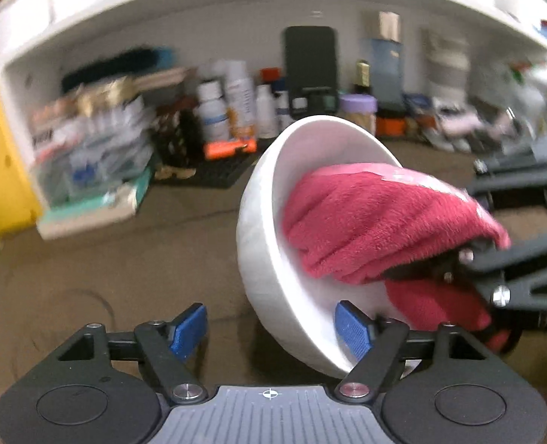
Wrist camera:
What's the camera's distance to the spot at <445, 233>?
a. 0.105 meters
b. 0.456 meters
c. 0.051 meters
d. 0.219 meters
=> a
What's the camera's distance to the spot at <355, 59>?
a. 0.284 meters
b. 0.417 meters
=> b
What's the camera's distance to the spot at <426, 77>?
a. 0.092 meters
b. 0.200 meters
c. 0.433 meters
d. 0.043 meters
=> c
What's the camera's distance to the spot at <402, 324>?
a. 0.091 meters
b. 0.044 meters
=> a
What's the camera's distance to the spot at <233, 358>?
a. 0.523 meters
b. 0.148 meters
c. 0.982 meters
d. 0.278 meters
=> b
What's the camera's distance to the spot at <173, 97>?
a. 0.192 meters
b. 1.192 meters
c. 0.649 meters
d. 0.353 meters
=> d
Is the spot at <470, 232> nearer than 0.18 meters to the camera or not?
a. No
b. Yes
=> b
